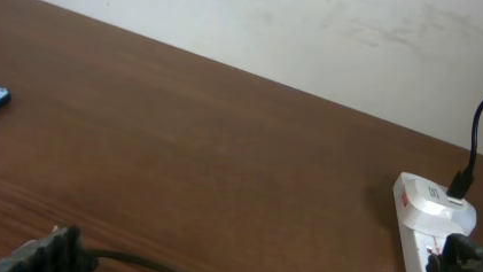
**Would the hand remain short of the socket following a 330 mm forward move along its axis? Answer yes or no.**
no

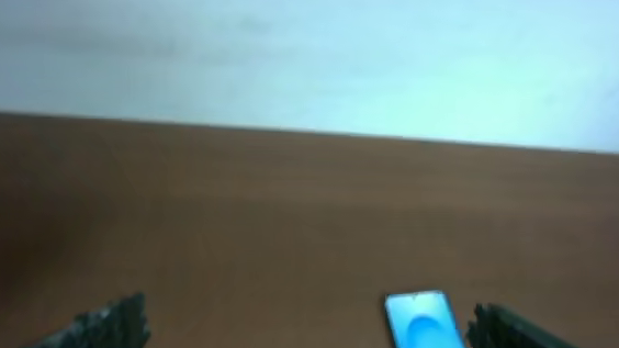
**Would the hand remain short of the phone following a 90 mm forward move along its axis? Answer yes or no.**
yes

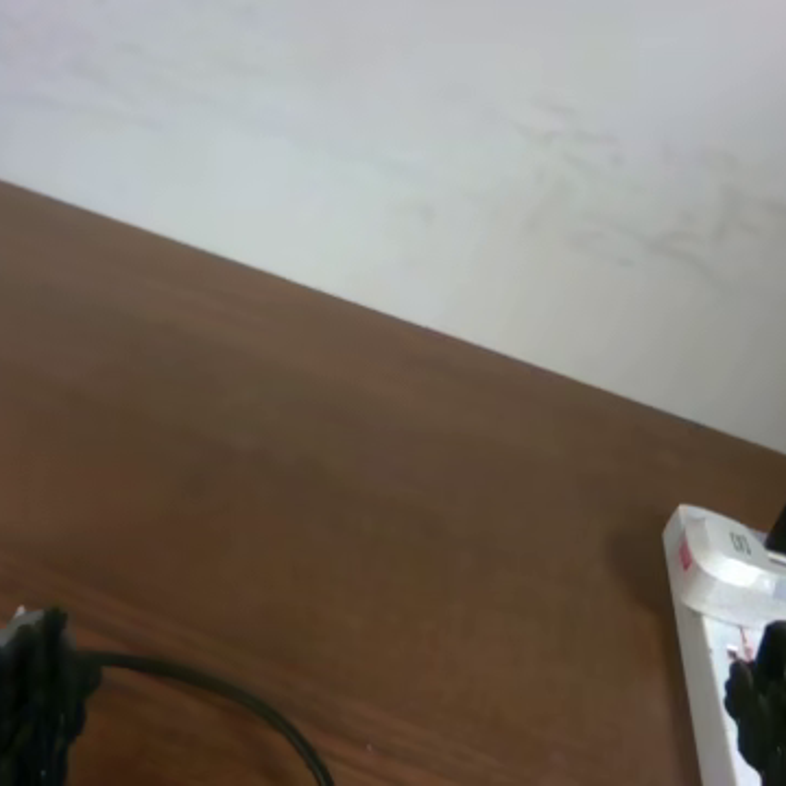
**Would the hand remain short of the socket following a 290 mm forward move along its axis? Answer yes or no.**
no

